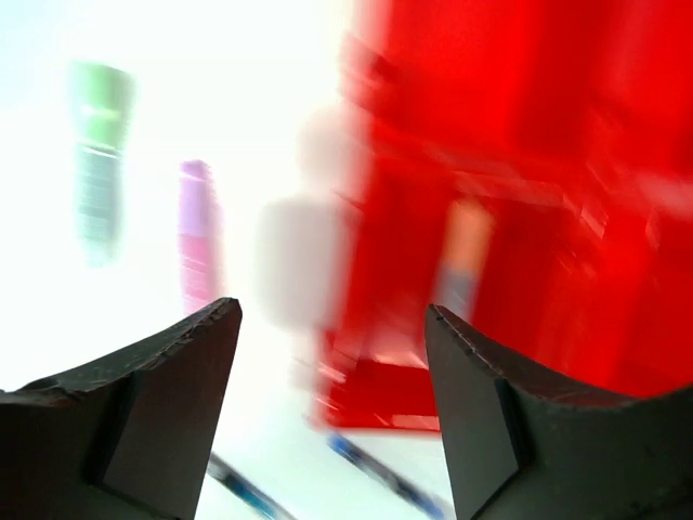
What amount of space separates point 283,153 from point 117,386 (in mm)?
214

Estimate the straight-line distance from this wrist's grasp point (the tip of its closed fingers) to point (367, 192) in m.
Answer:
0.079

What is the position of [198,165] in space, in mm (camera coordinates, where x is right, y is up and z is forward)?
(-92, 62, 265)

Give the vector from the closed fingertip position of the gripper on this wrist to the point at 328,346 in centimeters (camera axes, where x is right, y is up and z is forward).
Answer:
(-0.6, -4.1, 14.9)

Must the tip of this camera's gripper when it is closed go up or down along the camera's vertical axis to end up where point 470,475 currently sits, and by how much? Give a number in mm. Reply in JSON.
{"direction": "down", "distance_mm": 30}

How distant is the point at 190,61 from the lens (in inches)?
9.91

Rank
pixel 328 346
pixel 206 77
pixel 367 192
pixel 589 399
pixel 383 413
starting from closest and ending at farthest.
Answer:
1. pixel 589 399
2. pixel 367 192
3. pixel 206 77
4. pixel 383 413
5. pixel 328 346

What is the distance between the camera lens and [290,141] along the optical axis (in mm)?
267

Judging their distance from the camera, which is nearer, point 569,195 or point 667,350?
point 569,195

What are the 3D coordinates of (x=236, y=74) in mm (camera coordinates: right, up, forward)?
(-67, 115, 256)

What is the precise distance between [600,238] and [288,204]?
0.592 ft

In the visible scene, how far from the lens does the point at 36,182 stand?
0.257m

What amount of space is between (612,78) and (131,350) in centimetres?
23.8

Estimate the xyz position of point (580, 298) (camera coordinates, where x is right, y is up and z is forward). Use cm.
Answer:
(12.5, -1.8, 22.5)

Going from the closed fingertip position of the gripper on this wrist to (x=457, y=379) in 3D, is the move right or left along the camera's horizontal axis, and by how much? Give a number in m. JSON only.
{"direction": "right", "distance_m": 0.033}

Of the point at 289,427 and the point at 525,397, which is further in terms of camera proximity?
the point at 289,427

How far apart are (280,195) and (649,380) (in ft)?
0.952

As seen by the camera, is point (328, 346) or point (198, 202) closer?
point (198, 202)

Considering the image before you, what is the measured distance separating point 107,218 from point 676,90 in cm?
38.2

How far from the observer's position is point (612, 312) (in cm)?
31.4

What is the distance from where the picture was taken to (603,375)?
0.324 meters

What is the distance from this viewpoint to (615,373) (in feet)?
1.056

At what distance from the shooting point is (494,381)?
8.0 centimetres

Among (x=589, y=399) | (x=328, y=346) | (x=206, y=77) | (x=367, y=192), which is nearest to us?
(x=589, y=399)

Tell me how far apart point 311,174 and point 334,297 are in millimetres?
83

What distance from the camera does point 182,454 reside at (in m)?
0.102

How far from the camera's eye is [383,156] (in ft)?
0.655
